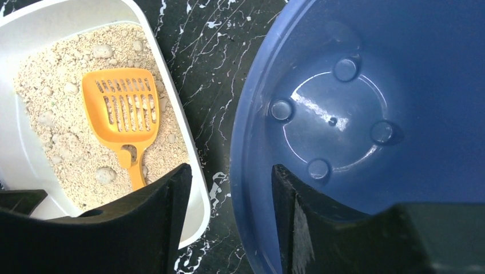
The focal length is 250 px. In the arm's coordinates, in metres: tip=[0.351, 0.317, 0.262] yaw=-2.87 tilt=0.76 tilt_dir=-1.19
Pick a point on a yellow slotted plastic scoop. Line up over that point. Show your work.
Yellow slotted plastic scoop: at (120, 96)
Going straight down, the gripper lands at: (251, 132)
Gap right in the picture ≈ -0.197 m
Gap up in the picture ≈ 0.055 m
Picture right, in the arm's axes = (cos(yaw), sin(yaw)) = (cos(-2.87), sin(-2.87)) = (-0.963, -0.268)
Picture up, in the arm's axes = (-sin(yaw), cos(yaw)) = (0.268, -0.963)
Move = gap right × picture right + gap up × picture up = -0.197 × (-0.963, -0.268) + 0.055 × (0.268, -0.963) = (0.204, 0.000) m
Goal = tip + move = (0.351, 0.317) + (0.204, 0.000) = (0.555, 0.317) m
Distance to move = √(0.204² + 0.000²) = 0.204 m
Lined up already (within 0.02 m)? 0.204 ≥ 0.02, so no
